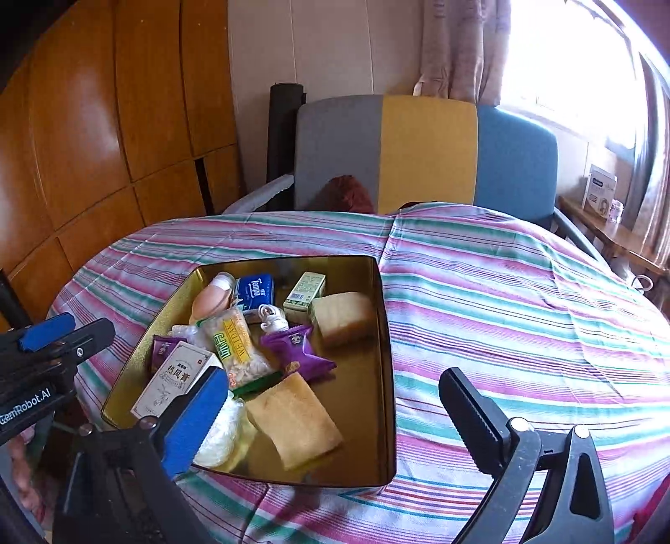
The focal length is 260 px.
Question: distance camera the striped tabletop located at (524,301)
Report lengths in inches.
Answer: 13.1 inches

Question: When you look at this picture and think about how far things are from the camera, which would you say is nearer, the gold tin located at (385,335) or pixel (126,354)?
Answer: the gold tin located at (385,335)

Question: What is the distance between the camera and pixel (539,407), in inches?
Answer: 7.7 inches

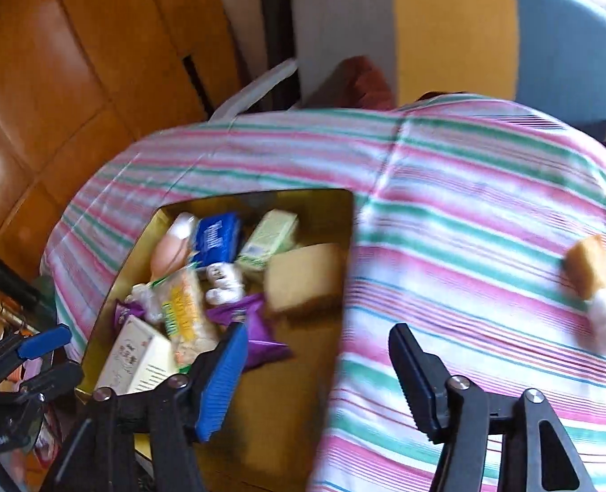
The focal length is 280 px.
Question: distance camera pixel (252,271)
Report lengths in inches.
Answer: 9.8 inches

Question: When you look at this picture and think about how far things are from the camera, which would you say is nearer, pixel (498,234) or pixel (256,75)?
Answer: pixel (498,234)

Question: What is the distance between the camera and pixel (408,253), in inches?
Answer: 10.1 inches

